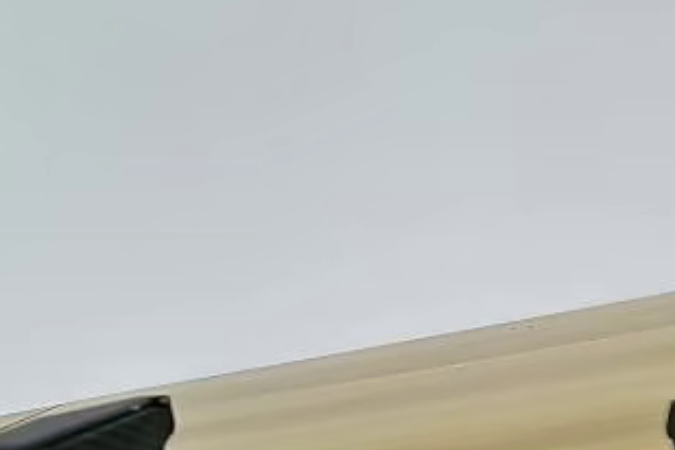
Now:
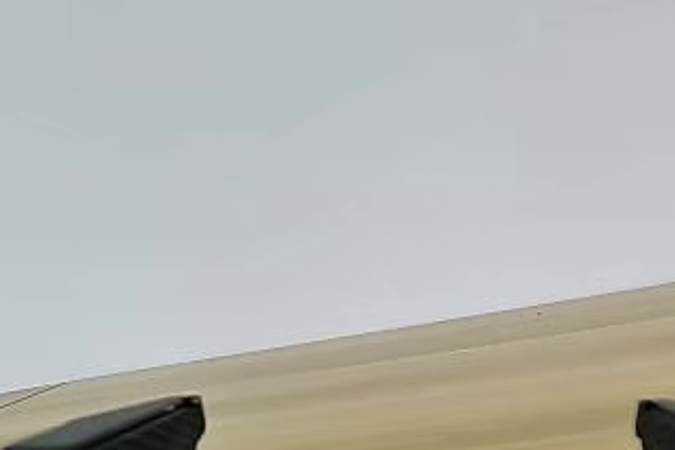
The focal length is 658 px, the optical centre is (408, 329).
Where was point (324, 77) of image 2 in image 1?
[313, 96]
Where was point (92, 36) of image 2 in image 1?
[83, 60]
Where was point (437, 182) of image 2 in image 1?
[428, 198]
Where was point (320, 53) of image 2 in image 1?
[309, 73]
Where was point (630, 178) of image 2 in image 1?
[619, 190]
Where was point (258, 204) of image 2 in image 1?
[251, 223]
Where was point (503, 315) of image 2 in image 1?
[497, 329]
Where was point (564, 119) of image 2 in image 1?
[552, 133]
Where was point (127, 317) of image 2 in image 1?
[122, 338]
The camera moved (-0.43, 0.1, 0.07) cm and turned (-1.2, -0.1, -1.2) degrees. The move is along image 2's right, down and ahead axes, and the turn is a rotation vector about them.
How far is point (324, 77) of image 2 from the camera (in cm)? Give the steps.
In image 1: (313, 96)
Lens distortion: small
Corrected for the turn = (313, 96) rotated by (1.2, 0.1, 1.2) degrees = (319, 78)
Parallax in x = 319 - 324 = -5 px, too small to triangulate
Depth by eye ≈ 52.2 cm
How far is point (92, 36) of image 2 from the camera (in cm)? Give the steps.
In image 1: (83, 60)
Lens distortion: small
Corrected for the turn = (83, 60) rotated by (1.2, 0.1, 1.2) degrees = (87, 37)
Parallax in x = 87 - 92 = -5 px, too small to triangulate
Depth by eye ≈ 53.3 cm
